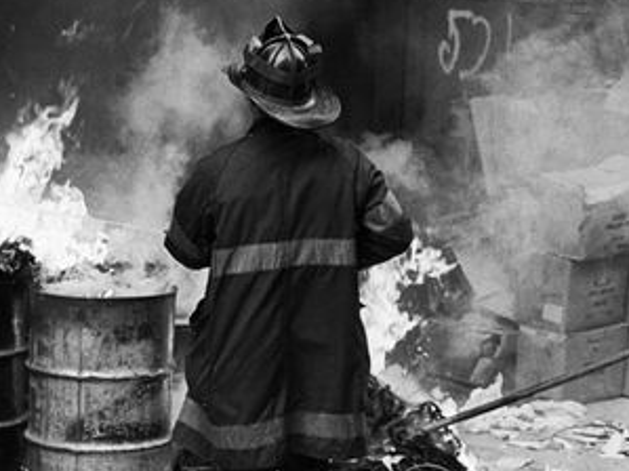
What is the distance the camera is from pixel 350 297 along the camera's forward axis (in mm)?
5230

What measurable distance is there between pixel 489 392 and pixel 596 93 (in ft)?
9.53

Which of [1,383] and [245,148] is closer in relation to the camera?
[245,148]

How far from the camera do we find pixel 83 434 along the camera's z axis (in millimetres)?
6729

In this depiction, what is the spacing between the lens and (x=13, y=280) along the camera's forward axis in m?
6.94

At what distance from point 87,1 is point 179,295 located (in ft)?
6.66

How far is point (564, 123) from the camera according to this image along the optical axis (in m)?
11.2

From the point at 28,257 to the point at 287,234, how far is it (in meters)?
2.21

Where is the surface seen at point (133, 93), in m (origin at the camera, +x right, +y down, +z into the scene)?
(-1.18, -0.93, 9.58)

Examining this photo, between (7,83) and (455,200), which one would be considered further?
(455,200)

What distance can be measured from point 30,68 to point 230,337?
14.0 ft

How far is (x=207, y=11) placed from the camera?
395 inches

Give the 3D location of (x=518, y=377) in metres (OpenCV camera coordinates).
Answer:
(1.35, 0.95, 9.96)

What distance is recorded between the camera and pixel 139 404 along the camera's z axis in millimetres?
6846

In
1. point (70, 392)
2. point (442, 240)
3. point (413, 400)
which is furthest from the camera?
point (442, 240)

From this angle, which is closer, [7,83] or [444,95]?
[7,83]

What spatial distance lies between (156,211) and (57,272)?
97.6 inches

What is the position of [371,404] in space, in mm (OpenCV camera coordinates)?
(289, 869, 7570)

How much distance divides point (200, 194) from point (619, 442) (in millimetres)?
4505

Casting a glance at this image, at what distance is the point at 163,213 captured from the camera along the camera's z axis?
944 centimetres

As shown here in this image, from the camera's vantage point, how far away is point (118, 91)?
374 inches

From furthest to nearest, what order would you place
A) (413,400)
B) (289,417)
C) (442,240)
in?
1. (442,240)
2. (413,400)
3. (289,417)

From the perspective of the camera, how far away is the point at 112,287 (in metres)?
6.91
